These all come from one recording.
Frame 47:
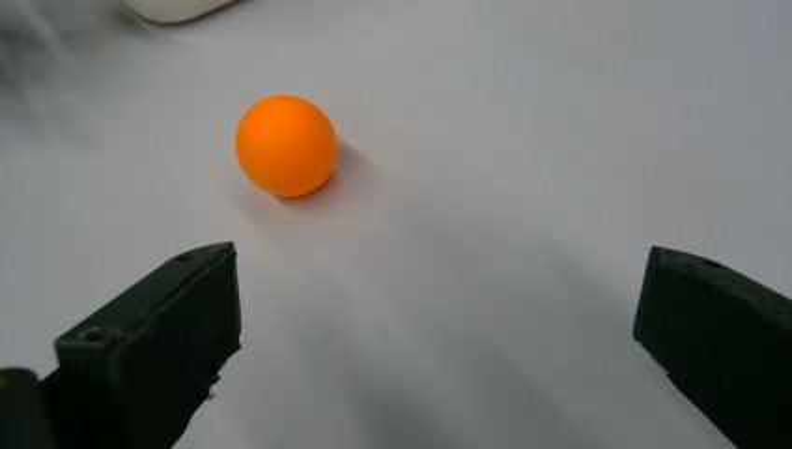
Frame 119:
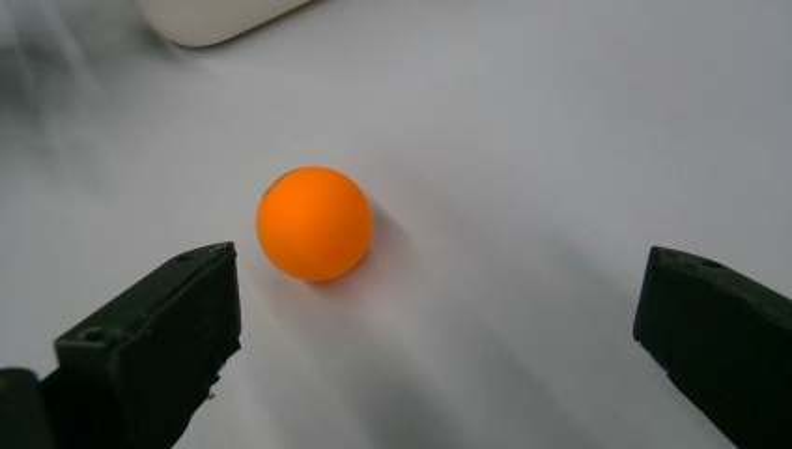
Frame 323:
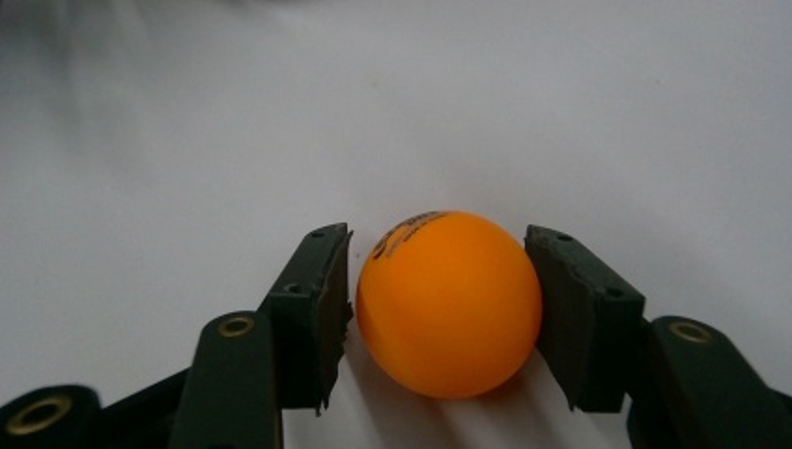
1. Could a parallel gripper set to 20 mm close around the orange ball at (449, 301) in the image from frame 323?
No.
